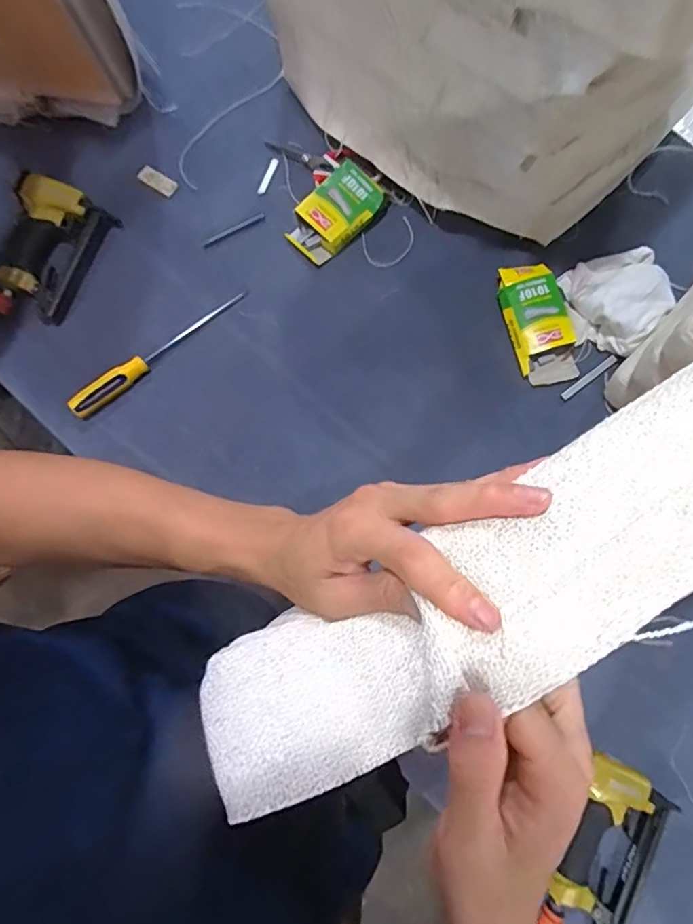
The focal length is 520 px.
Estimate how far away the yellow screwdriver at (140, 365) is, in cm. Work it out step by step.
Edges: (71, 413), (243, 293)
Actual size across the line of sight ≈ 29.2 cm
Apparent size = √((243 − 71)² + (413 − 293)²) = 210 px
Distance = focal length × actual size / apparent size = 520 × 29.2 / 210 = 72.3 cm
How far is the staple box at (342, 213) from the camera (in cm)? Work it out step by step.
Edges: (296, 249), (370, 178)
Actual size across the line of sight ≈ 14.9 cm
Apparent size = √((370 − 296)² + (249 − 178)²) = 103 px
Distance = focal length × actual size / apparent size = 520 × 14.9 / 103 = 75.2 cm
